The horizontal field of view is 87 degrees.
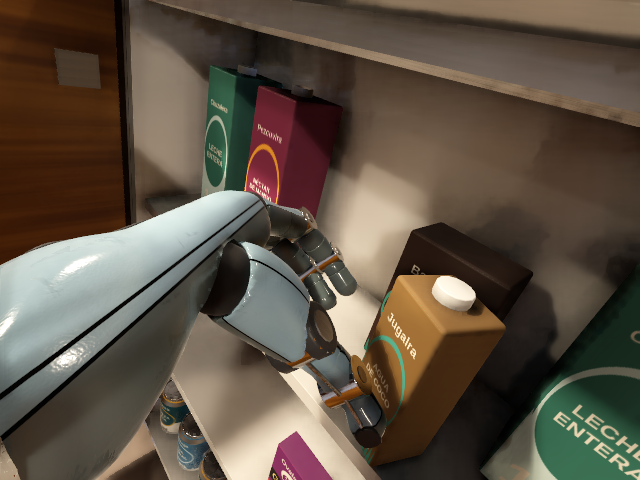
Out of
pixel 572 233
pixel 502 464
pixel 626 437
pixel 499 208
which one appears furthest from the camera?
pixel 499 208

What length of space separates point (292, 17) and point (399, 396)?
240 millimetres

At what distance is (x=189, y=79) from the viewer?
0.461 m

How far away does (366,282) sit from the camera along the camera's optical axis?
426 millimetres

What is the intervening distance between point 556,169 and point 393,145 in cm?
15.3

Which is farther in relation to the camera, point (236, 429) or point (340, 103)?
point (236, 429)

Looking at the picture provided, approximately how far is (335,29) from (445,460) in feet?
1.004

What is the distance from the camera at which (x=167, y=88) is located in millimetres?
449

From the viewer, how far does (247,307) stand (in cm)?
10.7

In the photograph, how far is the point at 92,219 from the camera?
1.524ft

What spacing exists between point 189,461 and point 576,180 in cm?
76.4

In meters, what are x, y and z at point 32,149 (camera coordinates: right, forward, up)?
(-0.328, 0.382, 0.103)

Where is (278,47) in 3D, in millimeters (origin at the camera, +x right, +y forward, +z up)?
(-58, 466, 267)

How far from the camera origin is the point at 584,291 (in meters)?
0.263

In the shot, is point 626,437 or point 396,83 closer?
point 626,437

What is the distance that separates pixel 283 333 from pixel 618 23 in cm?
13.2

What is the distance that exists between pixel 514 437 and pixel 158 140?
0.517 meters

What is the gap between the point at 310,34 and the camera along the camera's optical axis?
0.193m

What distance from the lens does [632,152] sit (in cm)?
22.9

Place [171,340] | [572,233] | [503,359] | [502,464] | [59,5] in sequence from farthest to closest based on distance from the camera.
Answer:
[59,5]
[503,359]
[572,233]
[502,464]
[171,340]

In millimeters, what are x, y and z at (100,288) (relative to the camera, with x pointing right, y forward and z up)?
(-41, 62, -9)

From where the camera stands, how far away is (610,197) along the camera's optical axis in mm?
242

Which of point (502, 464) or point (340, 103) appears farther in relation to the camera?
point (340, 103)
